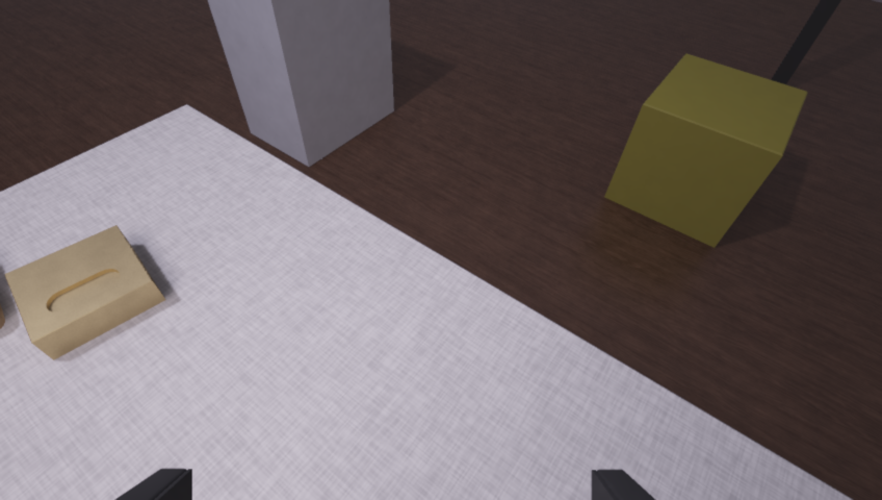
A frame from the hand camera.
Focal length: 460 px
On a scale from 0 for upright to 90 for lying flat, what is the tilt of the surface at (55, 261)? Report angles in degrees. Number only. 90
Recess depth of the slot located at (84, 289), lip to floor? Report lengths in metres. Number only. 0.003
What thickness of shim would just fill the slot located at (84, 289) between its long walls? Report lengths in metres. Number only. 0.018
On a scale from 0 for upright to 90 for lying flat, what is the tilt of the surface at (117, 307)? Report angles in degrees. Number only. 0
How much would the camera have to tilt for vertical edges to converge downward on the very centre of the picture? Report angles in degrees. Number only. 41
